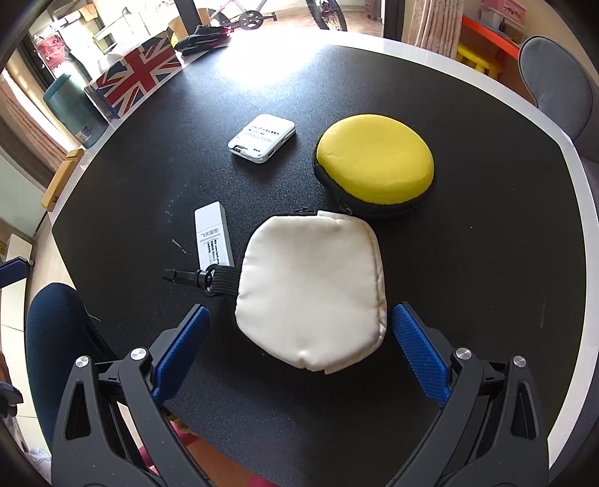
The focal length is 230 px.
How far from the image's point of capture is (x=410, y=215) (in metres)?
0.132

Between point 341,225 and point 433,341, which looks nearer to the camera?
point 433,341

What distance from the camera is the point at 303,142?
6.51 inches

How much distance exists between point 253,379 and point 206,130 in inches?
8.26

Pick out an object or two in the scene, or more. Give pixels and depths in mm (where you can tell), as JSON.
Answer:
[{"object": "yellow-topped round zip case", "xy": [374, 165], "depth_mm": 115}, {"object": "Union Jack tissue box", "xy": [137, 77], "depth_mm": 243}, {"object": "cream padded fabric pouch", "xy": [313, 289], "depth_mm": 107}, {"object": "teal metal flask", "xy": [73, 109]}, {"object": "black round table", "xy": [487, 270], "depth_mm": 111}]

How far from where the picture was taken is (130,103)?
26.3cm

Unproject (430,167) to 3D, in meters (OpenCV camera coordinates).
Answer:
(0.075, -0.044, 0.112)

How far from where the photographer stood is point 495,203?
0.126m

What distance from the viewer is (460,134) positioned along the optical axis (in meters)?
0.155

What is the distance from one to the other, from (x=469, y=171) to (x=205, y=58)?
442 mm

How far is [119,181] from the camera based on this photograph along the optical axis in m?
0.188

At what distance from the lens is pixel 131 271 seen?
0.144 m

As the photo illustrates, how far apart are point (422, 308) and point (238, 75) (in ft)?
1.036

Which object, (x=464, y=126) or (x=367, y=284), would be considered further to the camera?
(x=464, y=126)

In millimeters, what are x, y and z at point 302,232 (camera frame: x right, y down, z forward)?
(2, -6, 120)

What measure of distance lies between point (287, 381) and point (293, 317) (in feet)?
0.128

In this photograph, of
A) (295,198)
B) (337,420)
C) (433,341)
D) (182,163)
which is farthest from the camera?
(182,163)

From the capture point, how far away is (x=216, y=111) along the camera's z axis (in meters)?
0.202
